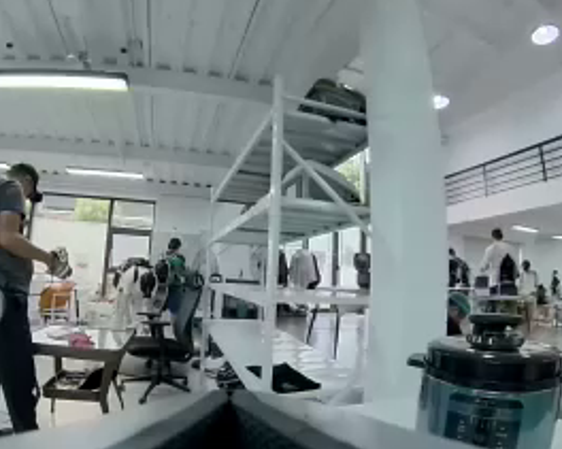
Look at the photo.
From the viewpoint of this photo, the pressure cooker at (492, 392) is 0.41 m away.
The segment joining the pressure cooker at (492, 392) and pixel (248, 126) has a length of 3.74 m.
Looking through the camera, pixel (205, 94) is about 2.73 m away.
The depth at pixel (386, 209) is 1.35 m.
The direct distance between pixel (156, 71) and pixel (226, 90) works out to 0.66 m.
The segment joining pixel (205, 94) and pixel (9, 290) has a length of 2.22 m.
